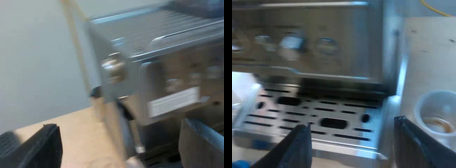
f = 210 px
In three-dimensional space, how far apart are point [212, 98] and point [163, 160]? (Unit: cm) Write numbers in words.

nineteen centimetres

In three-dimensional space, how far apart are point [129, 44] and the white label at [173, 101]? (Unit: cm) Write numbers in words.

nine centimetres

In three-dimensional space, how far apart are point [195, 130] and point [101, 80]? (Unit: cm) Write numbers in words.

thirty-eight centimetres

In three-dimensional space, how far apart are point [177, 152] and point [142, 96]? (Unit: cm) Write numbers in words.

twenty-five centimetres

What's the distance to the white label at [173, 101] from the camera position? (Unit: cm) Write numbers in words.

twenty-eight centimetres

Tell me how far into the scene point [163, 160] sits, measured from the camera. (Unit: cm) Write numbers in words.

forty-four centimetres

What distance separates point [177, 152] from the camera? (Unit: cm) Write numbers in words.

forty-five centimetres

